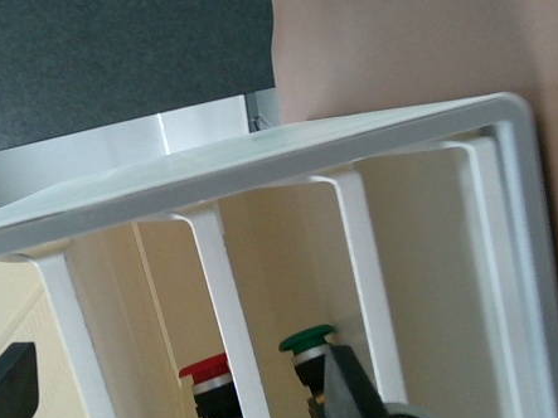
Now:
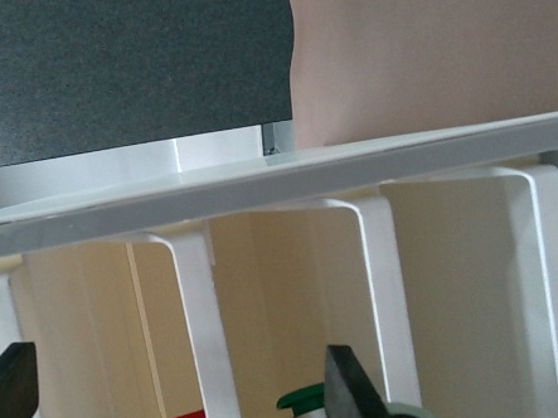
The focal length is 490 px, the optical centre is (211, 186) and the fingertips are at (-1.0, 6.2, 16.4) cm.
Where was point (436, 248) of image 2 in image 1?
[406, 207]
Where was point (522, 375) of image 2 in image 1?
[475, 315]
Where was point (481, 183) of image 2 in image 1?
[434, 152]
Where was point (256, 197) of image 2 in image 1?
[254, 178]
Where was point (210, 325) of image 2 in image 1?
[225, 282]
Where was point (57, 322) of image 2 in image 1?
[95, 290]
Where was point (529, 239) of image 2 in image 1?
[474, 200]
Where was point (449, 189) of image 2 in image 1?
[408, 159]
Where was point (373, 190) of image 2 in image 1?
[347, 166]
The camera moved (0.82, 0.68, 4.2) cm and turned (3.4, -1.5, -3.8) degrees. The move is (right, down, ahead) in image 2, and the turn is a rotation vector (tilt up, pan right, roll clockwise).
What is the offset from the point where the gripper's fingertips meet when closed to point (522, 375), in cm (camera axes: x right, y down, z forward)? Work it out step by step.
Match in image 1: (475, 315)
Lens distortion: small
Without the rotation = (475, 315) rotated by (-3.4, 1.5, 3.8) degrees = (487, 367)
Disparity in x = 487 - 522 = -35 px
Pixels from centre = 487 - 211 = 276 px
Depth = (focal length * move right - pixels from centre * move ahead) / disparity = (490 * 0.82 - 276 * 4.2) / (-35) = (401.8 - 1159.2) / (-35) = -757.4 / (-35) = 21.6 cm
Right of the camera ≈ 13.8 cm
Down from the camera ≈ 8.5 cm
Offset = (right, down, depth) - fingertips = (13.8, 8.5, 21.6) - (-1.0, 6.2, 16.4) = (14.8, 2.3, 5.2) cm
Between the fingers? no
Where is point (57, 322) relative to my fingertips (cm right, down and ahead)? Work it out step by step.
Match in image 1: (95, 290)
Lens distortion: small
Without the rotation = (95, 290) rotated by (-3.4, 1.5, 3.8) degrees = (99, 312)
Disparity in x = 99 - 57 = 42 px
Pixels from centre = 99 - 211 = -112 px
Depth = (focal length * move right - pixels from centre * move ahead) / disparity = (490 * 0.82 - (-112) * 4.2) / 42 = (401.8 - (-470.4)) / 42 = 872.2 / 42 = 20.8 cm
Right of the camera = (x - centre x) * depth / focal length = (57 - 211) * 20.8 / 490 = -6.5 cm
Down from the camera = (y - centre y) * depth / focal length = (322 - 186) * 20.8 / 490 = 5.8 cm
Offset = (right, down, depth) - fingertips = (-6.5, 5.8, 20.8) - (-1.0, 6.2, 16.4) = (-5.5, -0.4, 4.4) cm
Between the fingers? no
